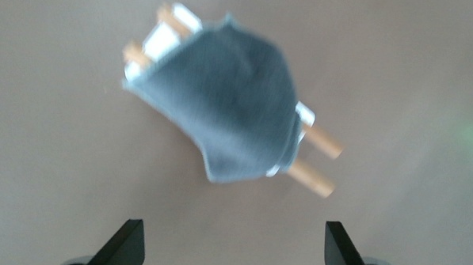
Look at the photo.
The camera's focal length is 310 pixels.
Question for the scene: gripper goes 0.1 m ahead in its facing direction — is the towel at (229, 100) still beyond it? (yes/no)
No
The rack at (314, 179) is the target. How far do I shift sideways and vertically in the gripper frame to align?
Right 0.070 m / down 0.023 m
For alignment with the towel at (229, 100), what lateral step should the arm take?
Left 0.011 m
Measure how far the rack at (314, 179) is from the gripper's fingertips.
0.171 m
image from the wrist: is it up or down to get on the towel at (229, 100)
Up
